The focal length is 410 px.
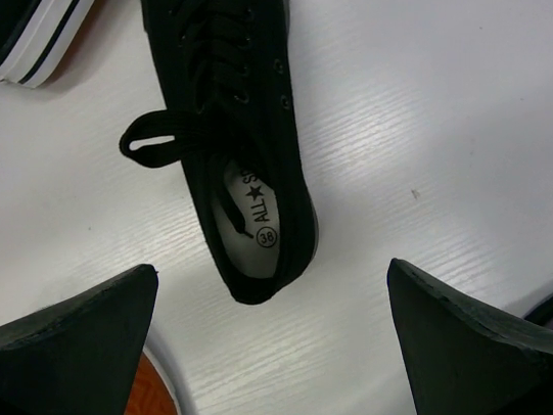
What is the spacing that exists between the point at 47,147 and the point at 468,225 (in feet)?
0.945

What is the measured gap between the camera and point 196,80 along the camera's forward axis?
0.679 feet

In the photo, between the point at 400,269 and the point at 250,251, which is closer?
the point at 400,269

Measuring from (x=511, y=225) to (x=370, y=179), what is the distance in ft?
0.302

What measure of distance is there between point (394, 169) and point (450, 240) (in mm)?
58

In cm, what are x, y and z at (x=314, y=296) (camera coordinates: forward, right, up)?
(26.5, 2.5, -5.9)

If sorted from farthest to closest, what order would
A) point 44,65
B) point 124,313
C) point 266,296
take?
point 44,65
point 266,296
point 124,313

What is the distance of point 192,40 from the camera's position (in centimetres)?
21.7

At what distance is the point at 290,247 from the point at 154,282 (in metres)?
0.080

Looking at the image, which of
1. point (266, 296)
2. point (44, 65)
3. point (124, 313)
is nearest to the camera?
point (124, 313)

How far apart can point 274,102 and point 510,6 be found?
15.9 cm

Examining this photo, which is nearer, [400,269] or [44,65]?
[400,269]

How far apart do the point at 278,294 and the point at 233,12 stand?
0.171m

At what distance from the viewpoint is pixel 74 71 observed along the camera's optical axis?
28.0 cm

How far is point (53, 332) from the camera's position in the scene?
0.276ft

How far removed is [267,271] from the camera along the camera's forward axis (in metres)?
0.226

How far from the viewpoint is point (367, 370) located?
262 millimetres

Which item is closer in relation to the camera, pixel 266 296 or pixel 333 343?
pixel 266 296

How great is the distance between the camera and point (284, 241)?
0.209 m

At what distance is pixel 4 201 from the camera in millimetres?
291

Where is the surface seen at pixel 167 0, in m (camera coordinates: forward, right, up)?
(0.228, -0.061, 0.115)

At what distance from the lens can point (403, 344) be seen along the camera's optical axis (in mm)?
131

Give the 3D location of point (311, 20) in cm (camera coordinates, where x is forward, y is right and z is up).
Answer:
(25.8, 2.2, 11.8)
